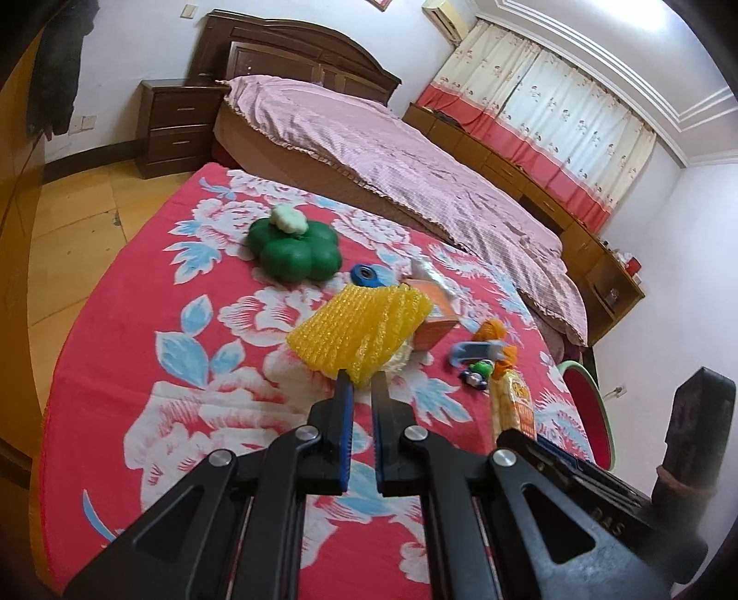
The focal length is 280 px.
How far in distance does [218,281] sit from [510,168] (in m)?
3.154

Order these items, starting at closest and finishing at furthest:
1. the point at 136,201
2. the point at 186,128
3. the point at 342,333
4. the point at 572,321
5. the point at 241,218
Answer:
the point at 342,333
the point at 241,218
the point at 572,321
the point at 136,201
the point at 186,128

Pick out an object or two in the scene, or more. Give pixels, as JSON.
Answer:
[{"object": "yellow foam fruit net", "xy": [364, 327]}]

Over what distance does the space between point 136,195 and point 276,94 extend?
0.854 metres

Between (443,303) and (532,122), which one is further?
(532,122)

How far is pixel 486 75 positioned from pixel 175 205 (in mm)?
3668

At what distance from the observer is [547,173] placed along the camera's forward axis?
7.996ft

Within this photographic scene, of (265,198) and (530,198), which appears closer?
(265,198)

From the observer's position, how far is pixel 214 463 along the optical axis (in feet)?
0.203

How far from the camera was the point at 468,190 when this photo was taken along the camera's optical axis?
4.177ft

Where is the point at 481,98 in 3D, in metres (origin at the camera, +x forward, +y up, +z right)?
(2.432, 2.393, 1.340)

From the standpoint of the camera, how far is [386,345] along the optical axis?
12.4 cm

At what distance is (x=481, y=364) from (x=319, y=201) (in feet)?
0.957

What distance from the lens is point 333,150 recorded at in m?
0.890

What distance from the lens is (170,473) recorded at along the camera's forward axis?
0.346 feet

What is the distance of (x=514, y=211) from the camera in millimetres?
1549

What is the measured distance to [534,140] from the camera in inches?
93.78

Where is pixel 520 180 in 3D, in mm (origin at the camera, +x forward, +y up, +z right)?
(2461, 1321, 1631)
